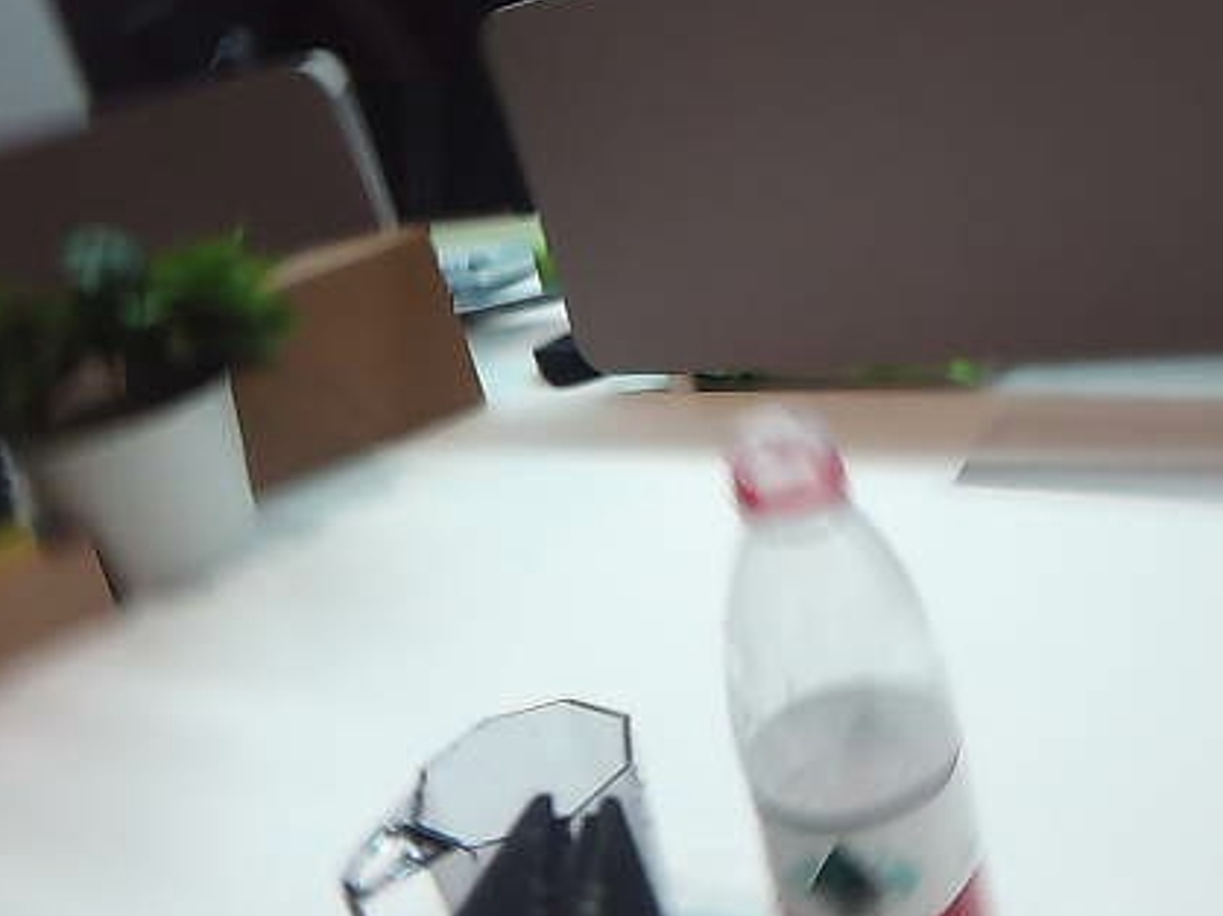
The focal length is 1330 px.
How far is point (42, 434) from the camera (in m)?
0.966
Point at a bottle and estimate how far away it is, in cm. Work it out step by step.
Pixel: (861, 782)
Endpoints: (738, 760), (953, 706)
Size in pixels = sqrt((953 - 738)^2 + (760 - 706)^2) = 222 px
Real size: about 6.4 cm
Depth = focal length * real size / size in pixels = 1330 * 6.4 / 222 = 38.3 cm
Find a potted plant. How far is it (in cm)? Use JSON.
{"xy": [147, 399], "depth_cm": 99.4}
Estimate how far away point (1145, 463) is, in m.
0.785
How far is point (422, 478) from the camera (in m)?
1.092
